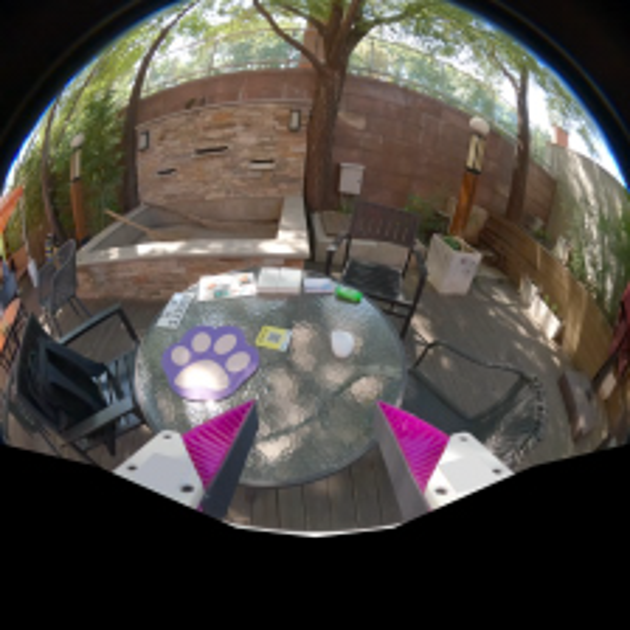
In this image, which is closer: the spot at (383,375) or the spot at (237,226)? Tell me briefly.
That's the spot at (383,375).
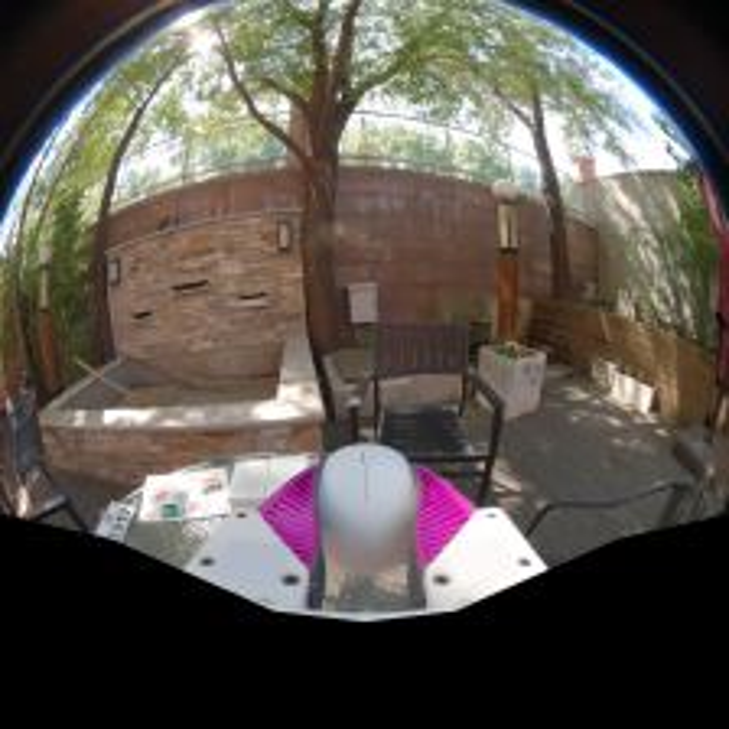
In this image, which is closer: the brick wall at (392,245) or the white planter box at (515,369)? Tell me briefly.
That's the white planter box.
